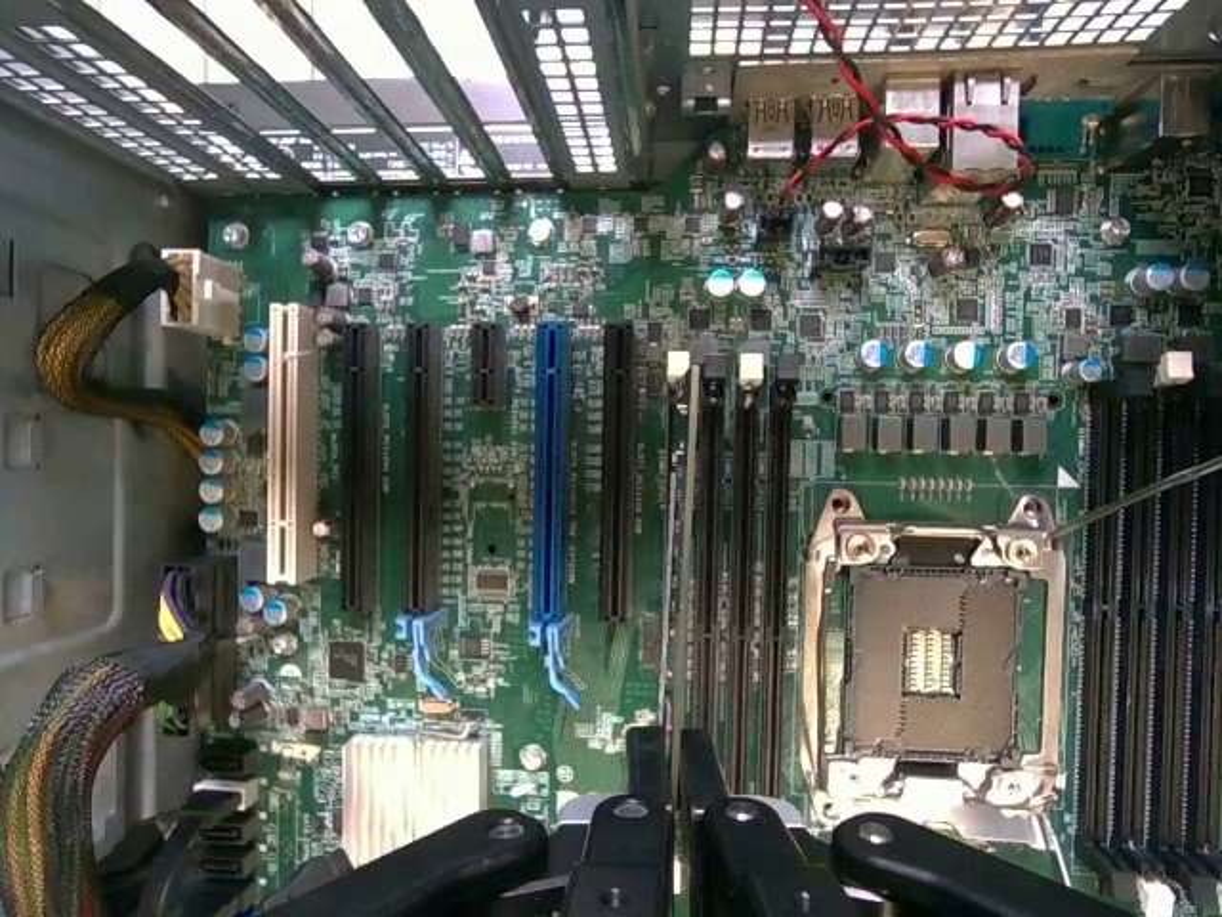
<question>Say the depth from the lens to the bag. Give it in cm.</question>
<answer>No bag in view.</answer>
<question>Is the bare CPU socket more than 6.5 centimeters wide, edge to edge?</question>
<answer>No.</answer>
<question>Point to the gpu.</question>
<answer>Gpu not found.</answer>
